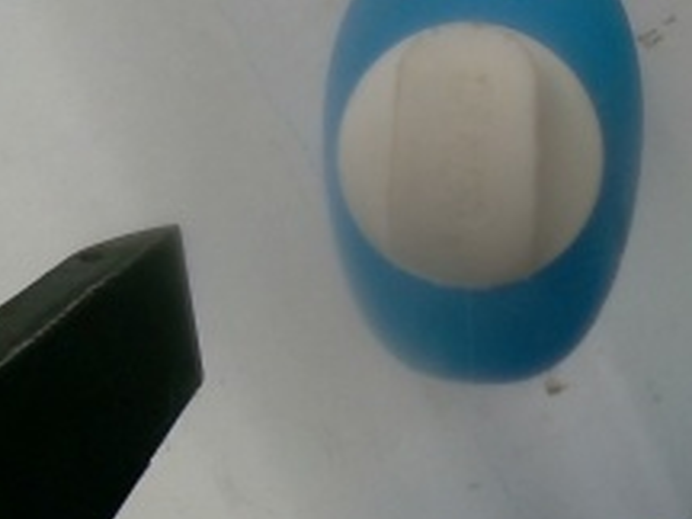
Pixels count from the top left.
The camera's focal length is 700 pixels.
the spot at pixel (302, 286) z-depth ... 297 millimeters.
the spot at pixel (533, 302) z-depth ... 106 millimeters.
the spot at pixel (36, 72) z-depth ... 301 millimeters.
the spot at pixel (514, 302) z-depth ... 105 millimeters.
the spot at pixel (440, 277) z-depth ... 92 millimeters.
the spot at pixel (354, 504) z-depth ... 318 millimeters.
